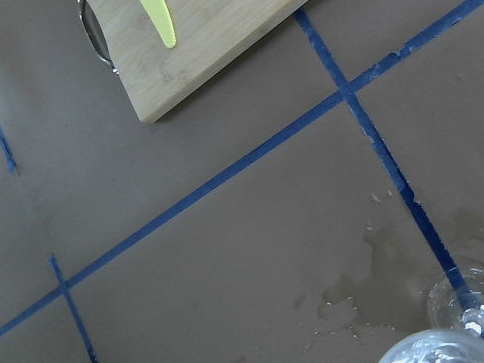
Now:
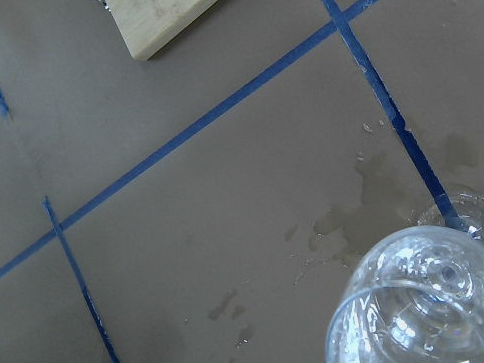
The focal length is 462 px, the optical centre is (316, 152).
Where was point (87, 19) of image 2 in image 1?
[95, 80]
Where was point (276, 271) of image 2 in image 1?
[285, 339]
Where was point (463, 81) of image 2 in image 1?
[472, 155]
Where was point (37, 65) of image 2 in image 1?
[45, 123]
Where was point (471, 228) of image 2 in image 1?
[483, 307]
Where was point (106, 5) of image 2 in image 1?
[114, 68]
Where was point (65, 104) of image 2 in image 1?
[72, 163]
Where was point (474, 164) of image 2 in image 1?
out of view
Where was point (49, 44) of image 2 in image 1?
[57, 103]
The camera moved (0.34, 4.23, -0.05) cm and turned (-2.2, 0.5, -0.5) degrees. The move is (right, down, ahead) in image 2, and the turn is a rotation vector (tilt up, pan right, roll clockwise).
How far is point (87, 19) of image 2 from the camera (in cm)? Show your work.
Match in image 1: (95, 80)
Lens distortion: small
Corrected for the turn = (95, 80) rotated by (2.2, -0.5, 0.5) degrees = (89, 59)
Parallax in y = 59 - 19 = 40 px
Pixels from centre = 59 - 152 = -93 px
Depth = (focal length × move down - pixels from centre × move ahead) / parallax = (462 × 4.23 - (-93) × (-0.05)) / 40 = (1954.26 - 4.65) / 40 = 1949.61 / 40 = 48.7 cm
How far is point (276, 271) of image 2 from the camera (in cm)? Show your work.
Match in image 1: (285, 339)
Lens distortion: small
Corrected for the turn = (285, 339) rotated by (2.2, -0.5, 0.5) degrees = (280, 318)
Parallax in y = 318 - 271 = 47 px
Pixels from centre = 318 - 152 = 166 px
Depth = (focal length × move down - pixels from centre × move ahead) / parallax = (462 × 4.23 - 166 × (-0.05)) / 47 = (1954.26 - (-8.3)) / 47 = 1962.56 / 47 = 41.8 cm
